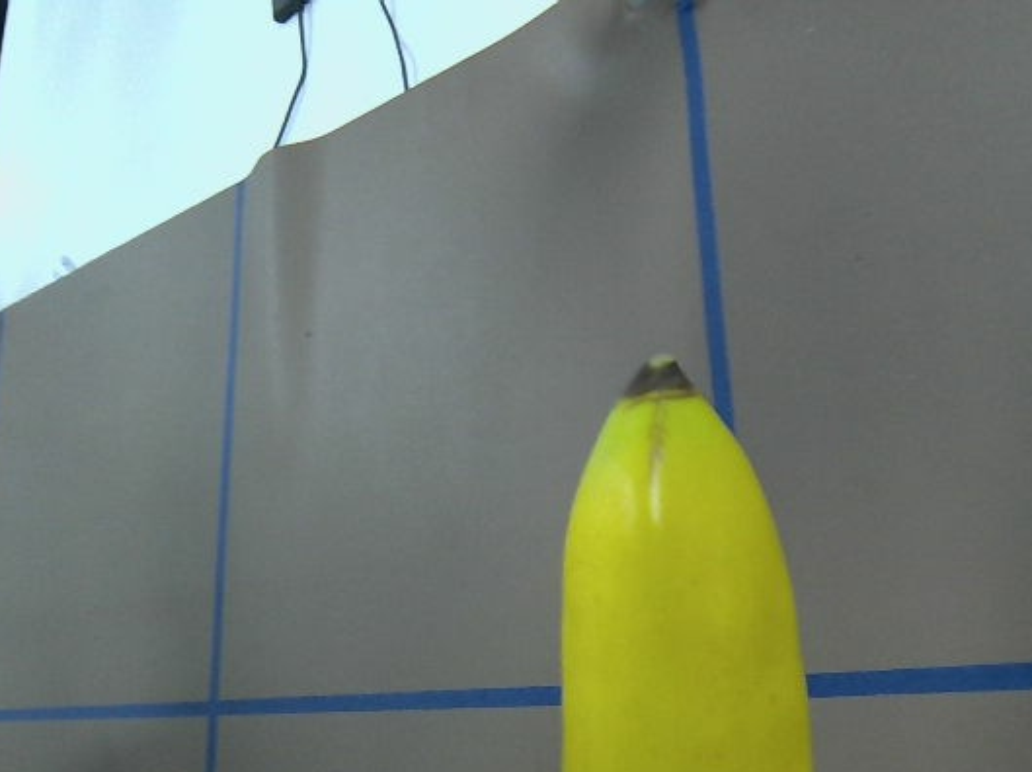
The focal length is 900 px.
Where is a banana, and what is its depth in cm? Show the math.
Pixel: (683, 696)
Edge pixels: (562, 645), (798, 645)
Apparent size = 798 - 562 = 236 px
Physical size ≈ 3.8 cm
Distance from the camera = focal length × physical size / apparent size = 900 × 3.8 / 236 = 14.5 cm
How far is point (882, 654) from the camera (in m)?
0.370
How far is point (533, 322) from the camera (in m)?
0.509
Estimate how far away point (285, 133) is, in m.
0.870
